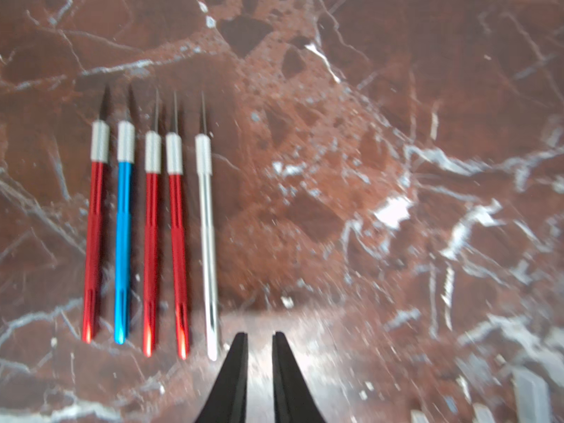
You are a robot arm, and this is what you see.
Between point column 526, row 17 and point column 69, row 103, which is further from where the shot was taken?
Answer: point column 526, row 17
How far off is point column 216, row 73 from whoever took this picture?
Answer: 14 centimetres
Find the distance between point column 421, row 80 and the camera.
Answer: 15 centimetres
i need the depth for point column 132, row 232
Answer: 13 centimetres
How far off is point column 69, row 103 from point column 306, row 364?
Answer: 20 centimetres
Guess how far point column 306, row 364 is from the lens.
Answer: 14 centimetres
